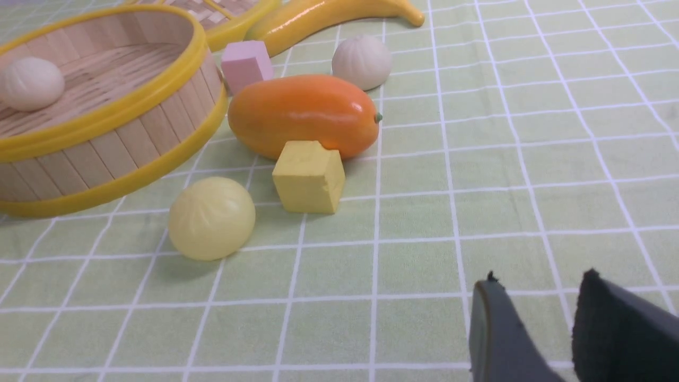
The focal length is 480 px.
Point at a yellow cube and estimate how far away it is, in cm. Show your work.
Location: (307, 175)
Endpoints: (306, 213), (310, 141)
Apparent size = √((310 - 306)² + (213 - 141)²) = 72 px
Actual size ≈ 4.7 cm
Distance from the camera = focal length · actual size / apparent size = 480 · 4.7 / 72 = 31.3 cm
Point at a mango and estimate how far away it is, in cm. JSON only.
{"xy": [305, 114], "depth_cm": 31.2}
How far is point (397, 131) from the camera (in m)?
0.366
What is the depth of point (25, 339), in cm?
28.5
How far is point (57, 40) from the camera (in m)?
0.468
